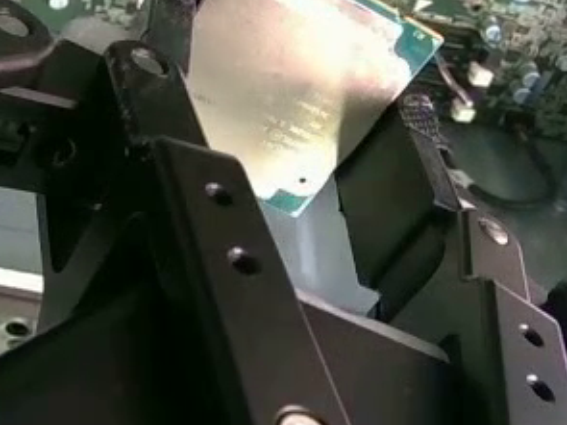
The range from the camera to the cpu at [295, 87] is 143 millimetres.
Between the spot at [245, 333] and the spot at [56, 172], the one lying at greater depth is the spot at [56, 172].
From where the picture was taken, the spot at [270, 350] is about 72 millimetres away.
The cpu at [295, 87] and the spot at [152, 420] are 86 millimetres apart.
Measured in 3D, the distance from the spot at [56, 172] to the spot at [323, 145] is 58 millimetres.
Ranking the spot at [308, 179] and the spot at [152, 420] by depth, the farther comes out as the spot at [308, 179].
